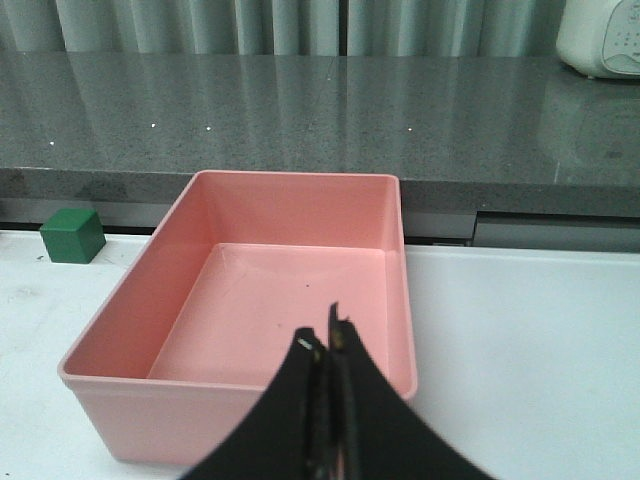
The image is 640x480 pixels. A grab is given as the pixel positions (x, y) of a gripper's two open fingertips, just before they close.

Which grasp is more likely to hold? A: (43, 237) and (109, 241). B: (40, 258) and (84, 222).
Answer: A

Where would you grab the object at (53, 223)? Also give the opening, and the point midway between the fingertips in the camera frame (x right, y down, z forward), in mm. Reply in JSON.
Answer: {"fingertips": [[37, 244], [109, 239]], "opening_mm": 85, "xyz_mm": [-300, 17, 613]}

